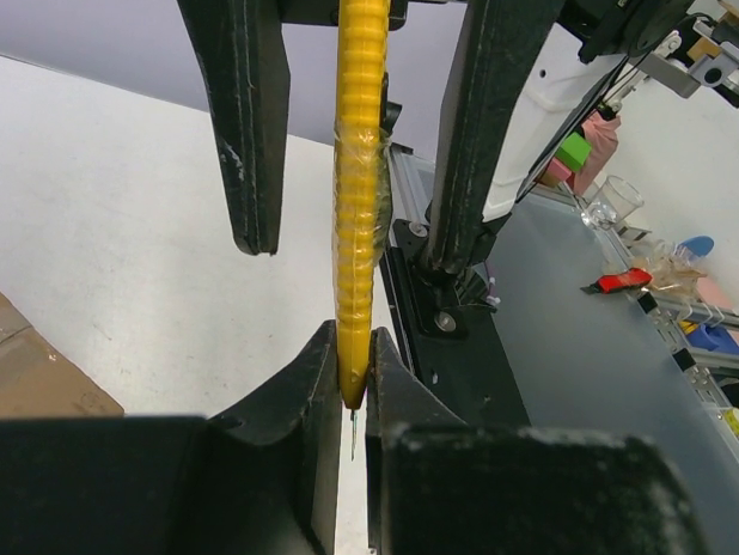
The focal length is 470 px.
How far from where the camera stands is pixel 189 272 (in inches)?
18.98

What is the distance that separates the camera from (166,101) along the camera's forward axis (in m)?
0.706

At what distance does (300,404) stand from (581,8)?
0.435 metres

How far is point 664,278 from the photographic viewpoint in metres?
0.886

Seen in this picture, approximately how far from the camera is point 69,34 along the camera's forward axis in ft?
2.033

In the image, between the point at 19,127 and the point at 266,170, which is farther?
the point at 19,127

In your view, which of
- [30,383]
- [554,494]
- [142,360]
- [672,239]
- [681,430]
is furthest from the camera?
[672,239]

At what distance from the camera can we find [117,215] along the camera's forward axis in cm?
49.1

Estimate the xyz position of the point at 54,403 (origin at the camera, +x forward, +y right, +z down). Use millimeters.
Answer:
(259, -176, 70)

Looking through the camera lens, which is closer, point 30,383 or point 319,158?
point 30,383

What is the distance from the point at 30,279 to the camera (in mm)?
407

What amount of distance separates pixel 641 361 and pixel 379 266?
45.0cm

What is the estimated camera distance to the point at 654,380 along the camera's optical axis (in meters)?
0.708

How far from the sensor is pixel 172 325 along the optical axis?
43.6 cm

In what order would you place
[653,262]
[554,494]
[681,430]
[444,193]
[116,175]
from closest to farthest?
[554,494] → [444,193] → [116,175] → [681,430] → [653,262]

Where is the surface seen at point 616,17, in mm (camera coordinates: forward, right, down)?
(370, 196, -206)

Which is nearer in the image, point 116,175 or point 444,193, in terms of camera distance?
point 444,193

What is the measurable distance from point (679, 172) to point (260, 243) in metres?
2.744

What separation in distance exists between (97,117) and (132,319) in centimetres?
30.7

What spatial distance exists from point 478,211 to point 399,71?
69.1cm

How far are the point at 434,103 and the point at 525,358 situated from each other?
17.33 inches

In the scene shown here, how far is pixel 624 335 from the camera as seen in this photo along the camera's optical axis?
2.488 feet

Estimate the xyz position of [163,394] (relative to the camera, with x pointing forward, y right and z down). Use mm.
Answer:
(391, -173, 98)
